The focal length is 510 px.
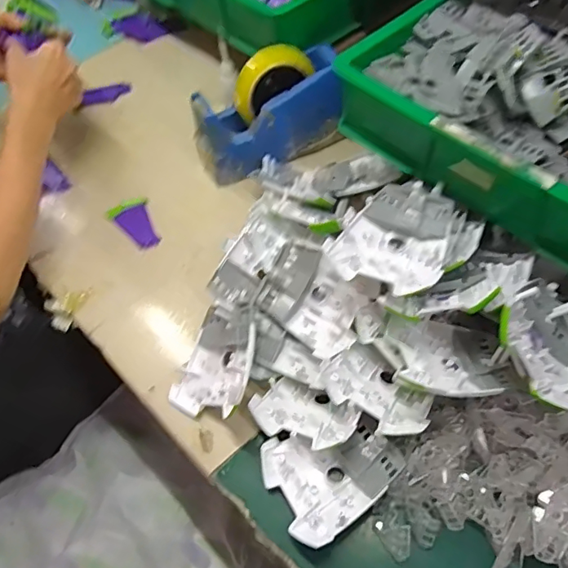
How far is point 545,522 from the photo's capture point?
362mm

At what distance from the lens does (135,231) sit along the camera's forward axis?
636mm

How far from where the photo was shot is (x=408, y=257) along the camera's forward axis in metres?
0.451

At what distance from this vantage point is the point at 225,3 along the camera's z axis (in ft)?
2.301

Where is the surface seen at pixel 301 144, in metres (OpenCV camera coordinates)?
(0.024, -0.177, 0.671)

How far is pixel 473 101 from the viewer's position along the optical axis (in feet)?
1.577

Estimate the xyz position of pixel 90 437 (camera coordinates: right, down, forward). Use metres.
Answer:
(-0.282, 0.226, 0.742)

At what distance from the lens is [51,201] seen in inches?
26.54

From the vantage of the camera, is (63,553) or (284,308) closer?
(284,308)

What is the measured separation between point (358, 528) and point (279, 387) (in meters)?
0.147

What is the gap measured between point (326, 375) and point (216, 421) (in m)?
0.120

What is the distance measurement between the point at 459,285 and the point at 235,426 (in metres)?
0.248

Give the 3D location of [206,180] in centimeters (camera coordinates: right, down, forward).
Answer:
(-9.7, -12.8, 66.6)

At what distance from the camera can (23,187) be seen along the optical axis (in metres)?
0.574

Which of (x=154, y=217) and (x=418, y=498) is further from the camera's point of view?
(x=154, y=217)

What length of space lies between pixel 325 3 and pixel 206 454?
565 mm

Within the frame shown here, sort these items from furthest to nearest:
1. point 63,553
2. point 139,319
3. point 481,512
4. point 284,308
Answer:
1. point 63,553
2. point 139,319
3. point 284,308
4. point 481,512

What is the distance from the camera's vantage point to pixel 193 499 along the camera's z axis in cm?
63.8

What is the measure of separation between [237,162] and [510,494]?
47.5 centimetres

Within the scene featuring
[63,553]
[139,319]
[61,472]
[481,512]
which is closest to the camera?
[481,512]

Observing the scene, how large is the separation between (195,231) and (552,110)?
0.399 meters

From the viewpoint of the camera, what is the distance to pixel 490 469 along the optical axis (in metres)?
0.408

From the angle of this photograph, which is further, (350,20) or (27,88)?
(350,20)
